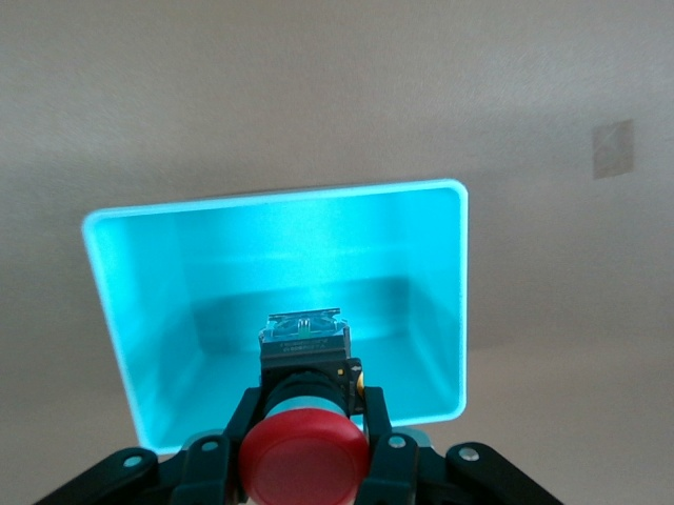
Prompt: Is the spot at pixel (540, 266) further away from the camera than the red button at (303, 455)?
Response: yes

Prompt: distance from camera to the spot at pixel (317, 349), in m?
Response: 0.153

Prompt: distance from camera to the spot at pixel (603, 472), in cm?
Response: 29.0

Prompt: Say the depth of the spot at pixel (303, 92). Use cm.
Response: 20.6

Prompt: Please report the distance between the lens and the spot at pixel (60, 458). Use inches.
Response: 9.9

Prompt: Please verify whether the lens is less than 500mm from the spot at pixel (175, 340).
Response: yes

